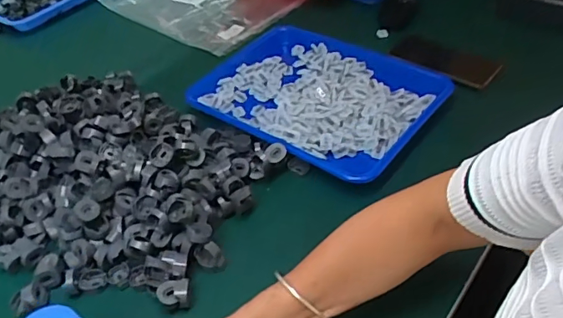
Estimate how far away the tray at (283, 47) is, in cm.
74.0
